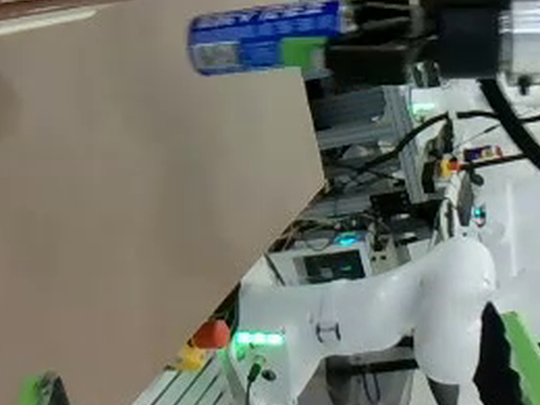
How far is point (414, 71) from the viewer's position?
0.569m

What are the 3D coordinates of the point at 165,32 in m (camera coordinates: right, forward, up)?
(-0.115, 0.810, 0.187)

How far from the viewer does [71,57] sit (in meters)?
0.647

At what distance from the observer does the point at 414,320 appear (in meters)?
1.080

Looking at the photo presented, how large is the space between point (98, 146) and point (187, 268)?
0.610 ft

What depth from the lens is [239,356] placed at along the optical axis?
111.5 centimetres

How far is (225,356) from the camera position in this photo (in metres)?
1.109

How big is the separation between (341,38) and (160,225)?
0.964ft

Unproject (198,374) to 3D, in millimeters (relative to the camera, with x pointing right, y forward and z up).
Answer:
(-98, 1028, -240)

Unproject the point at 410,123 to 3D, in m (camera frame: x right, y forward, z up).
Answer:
(0.488, 2.577, 0.270)

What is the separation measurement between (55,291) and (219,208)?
0.318 m

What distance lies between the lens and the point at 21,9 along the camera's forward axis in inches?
11.33

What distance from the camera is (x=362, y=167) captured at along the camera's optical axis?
9.192ft

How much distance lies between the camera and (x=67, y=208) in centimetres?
62.0

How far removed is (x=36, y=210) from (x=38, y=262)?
0.041 meters

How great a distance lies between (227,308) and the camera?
110.8 centimetres

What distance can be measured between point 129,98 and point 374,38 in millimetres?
279
